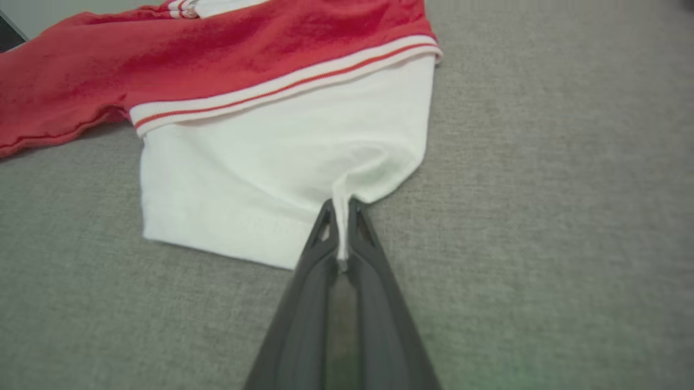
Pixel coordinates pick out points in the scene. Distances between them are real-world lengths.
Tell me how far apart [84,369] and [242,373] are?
5.5 centimetres

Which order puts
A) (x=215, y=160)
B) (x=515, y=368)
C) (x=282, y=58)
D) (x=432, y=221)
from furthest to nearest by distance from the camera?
(x=282, y=58)
(x=215, y=160)
(x=432, y=221)
(x=515, y=368)

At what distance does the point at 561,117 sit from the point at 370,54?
0.295 ft

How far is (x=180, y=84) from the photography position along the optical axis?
146 mm

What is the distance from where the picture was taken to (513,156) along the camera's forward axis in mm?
99

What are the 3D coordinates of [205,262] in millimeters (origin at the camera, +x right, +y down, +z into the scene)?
(-49, 25, 93)

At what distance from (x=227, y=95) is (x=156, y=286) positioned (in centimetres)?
9.5

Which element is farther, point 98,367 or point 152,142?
point 152,142

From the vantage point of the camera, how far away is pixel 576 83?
11.6cm

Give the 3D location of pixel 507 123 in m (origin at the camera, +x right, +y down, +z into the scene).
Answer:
(0.066, -0.027, 0.108)

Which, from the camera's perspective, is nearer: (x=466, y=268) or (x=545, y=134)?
(x=466, y=268)

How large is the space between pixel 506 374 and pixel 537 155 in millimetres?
75

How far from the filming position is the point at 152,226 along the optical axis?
0.102m

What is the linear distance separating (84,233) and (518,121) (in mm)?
186

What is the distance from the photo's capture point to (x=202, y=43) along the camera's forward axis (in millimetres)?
153

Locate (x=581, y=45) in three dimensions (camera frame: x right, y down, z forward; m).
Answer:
(0.122, -0.075, 0.132)

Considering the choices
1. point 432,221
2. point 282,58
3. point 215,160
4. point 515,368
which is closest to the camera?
point 515,368

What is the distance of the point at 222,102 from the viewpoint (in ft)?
0.445

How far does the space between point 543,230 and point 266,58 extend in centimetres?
15.2

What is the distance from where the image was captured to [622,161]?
9.2 centimetres

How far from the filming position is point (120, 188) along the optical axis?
119 millimetres

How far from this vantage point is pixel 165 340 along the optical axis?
0.082m

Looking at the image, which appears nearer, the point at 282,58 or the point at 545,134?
the point at 545,134
